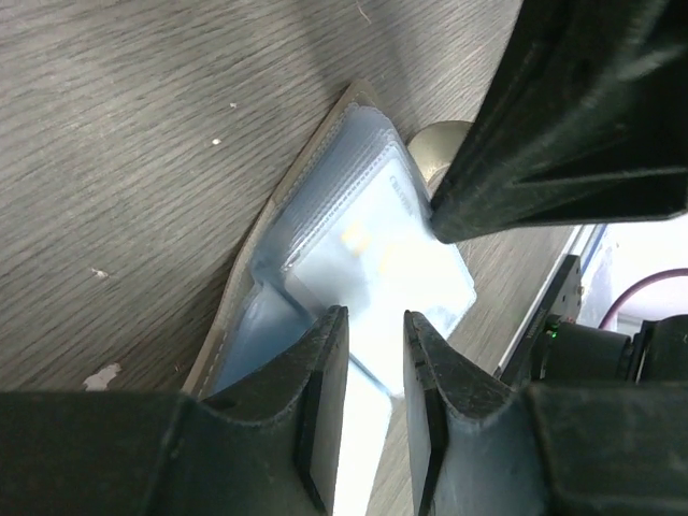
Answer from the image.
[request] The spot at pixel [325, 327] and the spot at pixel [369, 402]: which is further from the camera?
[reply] spot at pixel [369, 402]
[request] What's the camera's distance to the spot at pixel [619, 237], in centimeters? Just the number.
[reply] 59.3
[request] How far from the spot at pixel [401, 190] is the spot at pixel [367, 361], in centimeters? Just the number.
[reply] 6.3
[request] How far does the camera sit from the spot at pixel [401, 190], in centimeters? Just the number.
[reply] 15.3
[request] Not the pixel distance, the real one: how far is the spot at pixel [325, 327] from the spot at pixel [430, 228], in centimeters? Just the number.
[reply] 6.6
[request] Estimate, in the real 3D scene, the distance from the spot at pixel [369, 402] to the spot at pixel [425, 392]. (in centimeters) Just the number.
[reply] 10.5
